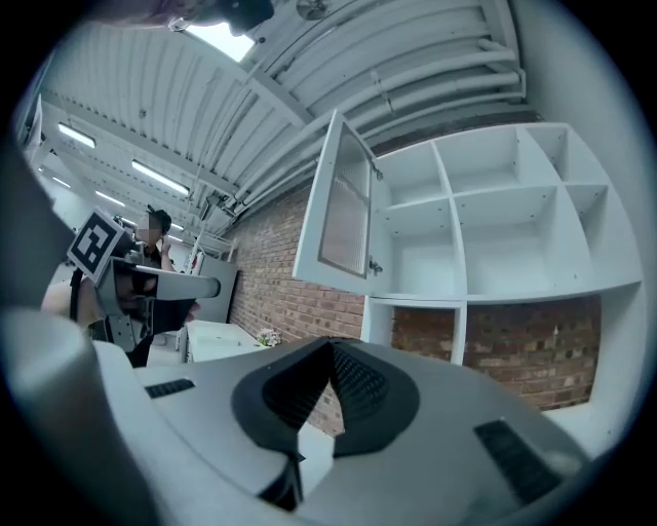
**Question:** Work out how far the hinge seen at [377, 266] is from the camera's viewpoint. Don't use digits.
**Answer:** five hundred forty millimetres

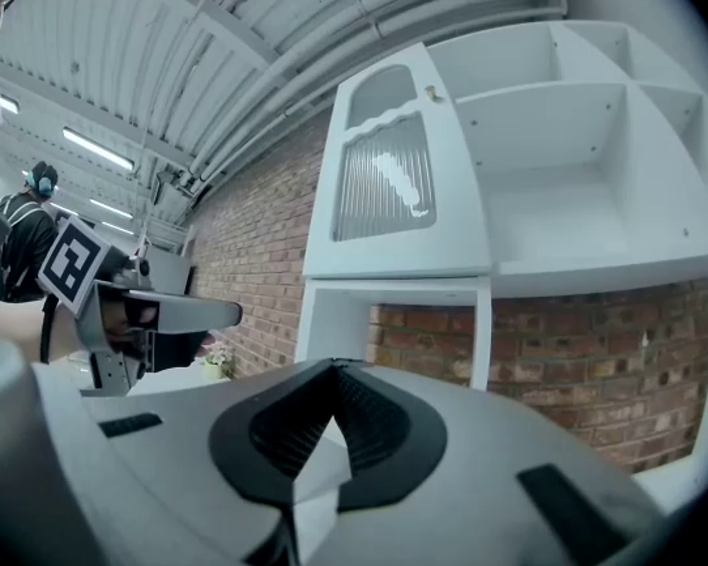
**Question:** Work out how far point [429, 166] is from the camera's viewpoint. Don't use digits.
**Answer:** two hundred sixty-two millimetres

